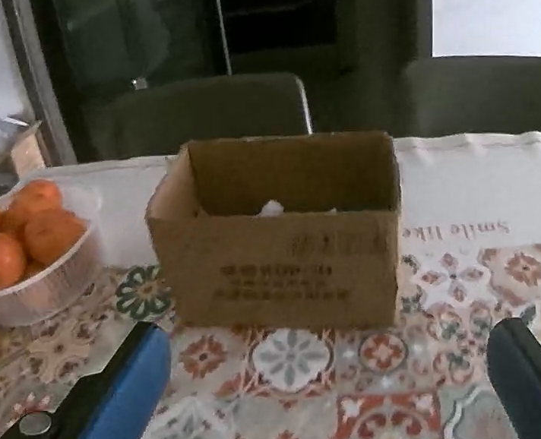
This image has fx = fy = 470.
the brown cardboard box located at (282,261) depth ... 42.5 centimetres.
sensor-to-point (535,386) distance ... 8.4 centimetres.
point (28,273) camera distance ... 51.5 centimetres.
